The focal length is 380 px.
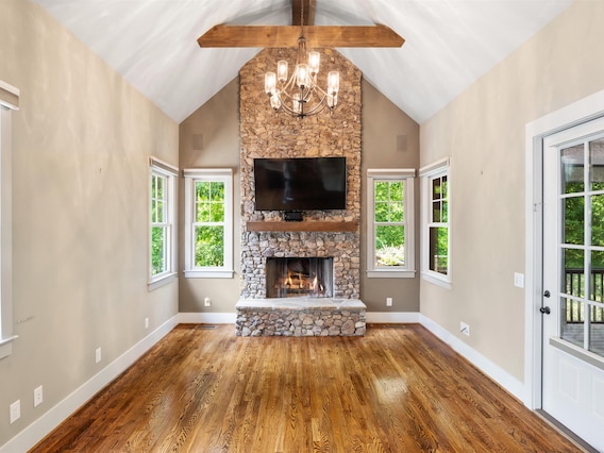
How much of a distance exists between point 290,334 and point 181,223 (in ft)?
7.67

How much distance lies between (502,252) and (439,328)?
6.15ft

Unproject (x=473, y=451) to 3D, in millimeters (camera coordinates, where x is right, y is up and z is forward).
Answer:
(1124, -1473, 2527)

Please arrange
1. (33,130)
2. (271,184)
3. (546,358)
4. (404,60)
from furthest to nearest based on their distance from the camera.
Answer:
(271,184), (404,60), (546,358), (33,130)

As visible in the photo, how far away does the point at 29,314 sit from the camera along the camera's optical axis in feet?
8.32

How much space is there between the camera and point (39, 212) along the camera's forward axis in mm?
2630

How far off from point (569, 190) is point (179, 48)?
386 centimetres

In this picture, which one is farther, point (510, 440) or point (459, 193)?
point (459, 193)

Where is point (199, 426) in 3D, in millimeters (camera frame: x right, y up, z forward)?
(-755, -1473, 2802)

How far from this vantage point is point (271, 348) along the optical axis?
4.67 meters

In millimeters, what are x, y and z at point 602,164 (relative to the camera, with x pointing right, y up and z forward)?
(1960, 406, 2534)

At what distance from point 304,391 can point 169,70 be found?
3711 millimetres

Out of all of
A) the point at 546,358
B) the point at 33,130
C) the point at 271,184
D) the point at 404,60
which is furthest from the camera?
the point at 271,184

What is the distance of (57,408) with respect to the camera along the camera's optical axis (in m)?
2.80

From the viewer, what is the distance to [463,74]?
416cm

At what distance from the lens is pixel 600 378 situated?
8.23 ft

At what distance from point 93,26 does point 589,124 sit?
12.3ft

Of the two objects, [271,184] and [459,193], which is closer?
[459,193]

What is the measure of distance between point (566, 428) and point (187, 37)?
4815 millimetres

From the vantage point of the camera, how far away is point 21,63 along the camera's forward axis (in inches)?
96.8

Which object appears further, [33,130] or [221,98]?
[221,98]

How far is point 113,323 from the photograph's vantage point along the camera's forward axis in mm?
3715

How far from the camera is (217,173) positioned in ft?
18.9
